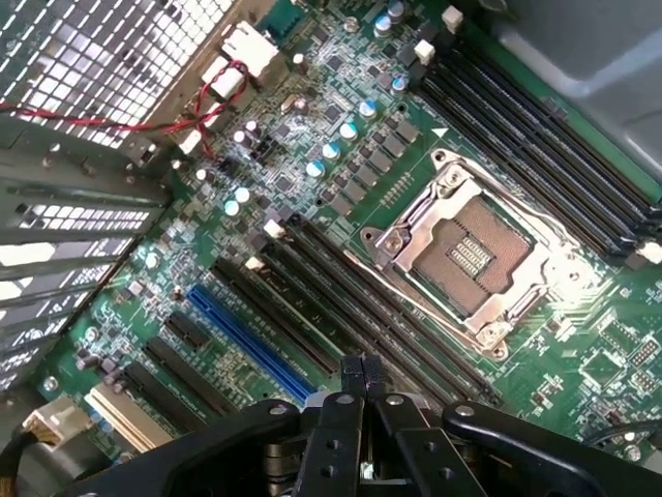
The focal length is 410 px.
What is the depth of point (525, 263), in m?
0.208
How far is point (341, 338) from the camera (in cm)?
22.1
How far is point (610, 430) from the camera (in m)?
0.194
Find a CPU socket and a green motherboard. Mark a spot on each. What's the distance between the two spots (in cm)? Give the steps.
CPU socket: pixel (460, 251), depth ≈ 21.4 cm
Green motherboard: pixel (580, 368), depth ≈ 21.3 cm
Offset across the image ≈ 8.9 cm
Depth offset = 21.4 - 21.3 = 0.1 cm
Total distance = √(offset across the image² + depth offset²) = √(8.9² + 0.1²) = 8.9 cm
